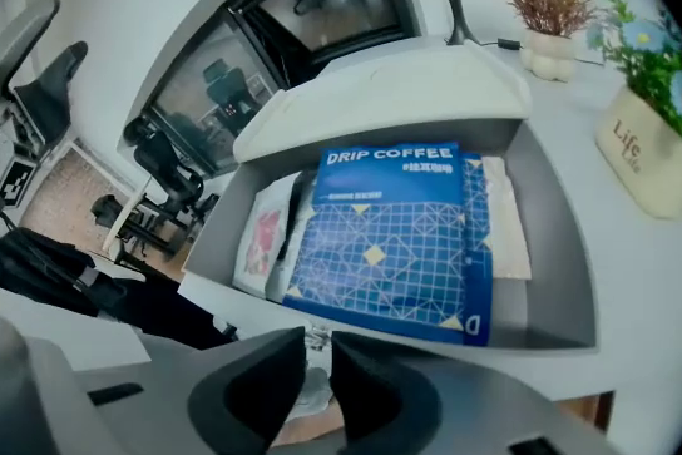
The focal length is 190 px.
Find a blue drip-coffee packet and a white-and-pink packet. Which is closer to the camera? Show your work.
Blue drip-coffee packet: at (393, 238), depth ≈ 10.1 cm
White-and-pink packet: at (265, 246), depth ≈ 15.5 cm
Compare the depths: 10.1 < 15.5
Closer to the camera: blue drip-coffee packet
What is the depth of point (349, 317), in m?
0.097
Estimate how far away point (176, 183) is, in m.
1.378
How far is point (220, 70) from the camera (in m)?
1.074
